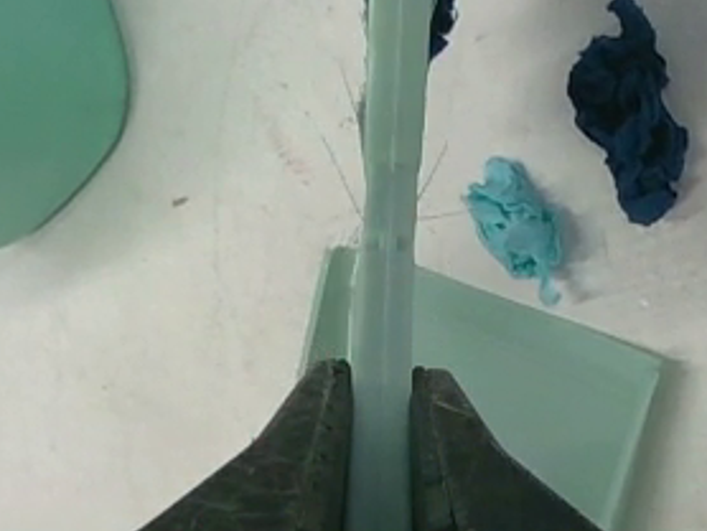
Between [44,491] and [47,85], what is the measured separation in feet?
0.843

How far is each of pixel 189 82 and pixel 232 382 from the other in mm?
135

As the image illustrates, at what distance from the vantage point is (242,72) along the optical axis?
423 millimetres

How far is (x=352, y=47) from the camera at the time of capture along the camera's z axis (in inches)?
14.79

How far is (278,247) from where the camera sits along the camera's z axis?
1.370ft

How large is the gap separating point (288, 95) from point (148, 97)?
9.9 centimetres

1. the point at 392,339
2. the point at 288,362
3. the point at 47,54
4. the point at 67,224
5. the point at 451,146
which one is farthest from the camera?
the point at 67,224

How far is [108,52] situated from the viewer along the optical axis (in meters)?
0.472

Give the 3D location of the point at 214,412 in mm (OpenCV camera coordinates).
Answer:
(-63, 67, 461)

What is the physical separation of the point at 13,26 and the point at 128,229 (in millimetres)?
110

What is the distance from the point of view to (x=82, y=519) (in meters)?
0.559

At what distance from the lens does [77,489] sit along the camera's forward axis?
1.833 feet

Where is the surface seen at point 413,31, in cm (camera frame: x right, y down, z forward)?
(0.9, -3.5, 15.0)

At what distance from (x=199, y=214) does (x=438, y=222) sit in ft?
0.466

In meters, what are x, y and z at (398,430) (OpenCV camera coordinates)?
(0.006, 0.021, 0.129)

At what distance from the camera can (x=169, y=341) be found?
18.96 inches

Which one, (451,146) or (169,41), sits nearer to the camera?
(451,146)

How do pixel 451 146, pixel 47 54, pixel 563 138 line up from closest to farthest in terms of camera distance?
pixel 563 138 → pixel 451 146 → pixel 47 54

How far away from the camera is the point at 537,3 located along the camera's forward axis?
315 millimetres

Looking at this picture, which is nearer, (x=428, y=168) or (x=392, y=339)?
(x=392, y=339)

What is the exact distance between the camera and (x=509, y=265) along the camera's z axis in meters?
0.316

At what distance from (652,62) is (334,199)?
0.148 meters

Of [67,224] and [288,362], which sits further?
[67,224]
